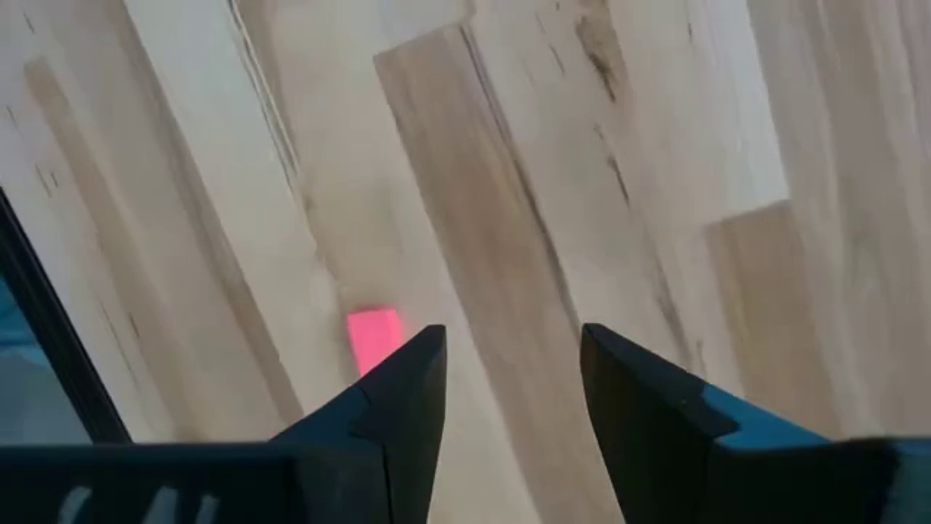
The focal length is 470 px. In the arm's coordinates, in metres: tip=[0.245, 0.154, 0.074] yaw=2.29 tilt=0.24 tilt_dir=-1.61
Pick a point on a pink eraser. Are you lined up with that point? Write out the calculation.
Pink eraser: pixel (376, 334)
Going straight down, the gripper lands at: (538, 269)
Offset right in the picture ≈ -0.066 m
Offset up in the picture ≈ -0.028 m
Picture right, in the arm's axes = (cos(yaw), sin(yaw)) = (cos(2.29), sin(2.29)) = (-0.659, 0.752)
Picture up, in the arm's axes = (-sin(yaw), cos(yaw)) = (-0.752, -0.659)
Move = offset right × picture right + offset up × picture up = -0.066 × (-0.659, 0.752) + (-0.028) × (-0.752, -0.659) = (0.065, -0.031) m
Goal = tip + move = (0.245, 0.154) + (0.065, -0.031) = (0.310, 0.123) m
Distance to move = √(0.065² + (-0.031)²) = 0.072 m
Lined up (within 0.02 m)? 0.072 ≥ 0.02, so no
